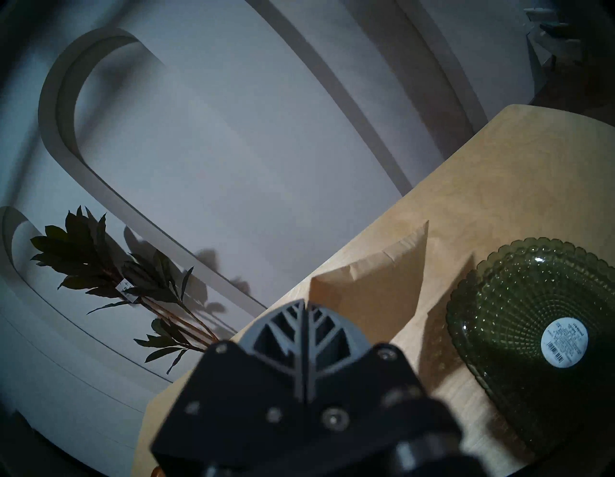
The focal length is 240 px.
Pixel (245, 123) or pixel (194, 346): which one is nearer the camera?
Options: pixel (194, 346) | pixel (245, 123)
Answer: pixel (245, 123)
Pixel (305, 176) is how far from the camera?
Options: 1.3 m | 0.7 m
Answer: 1.3 m
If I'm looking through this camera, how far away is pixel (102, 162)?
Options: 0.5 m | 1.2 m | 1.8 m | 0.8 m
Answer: 1.2 m
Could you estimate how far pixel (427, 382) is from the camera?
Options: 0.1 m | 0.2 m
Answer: 0.2 m
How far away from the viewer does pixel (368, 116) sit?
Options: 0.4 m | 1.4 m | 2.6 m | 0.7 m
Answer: 1.4 m
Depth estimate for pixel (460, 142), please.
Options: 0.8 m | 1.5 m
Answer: 1.5 m
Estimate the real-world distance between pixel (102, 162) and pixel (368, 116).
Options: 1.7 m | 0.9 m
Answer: 1.7 m
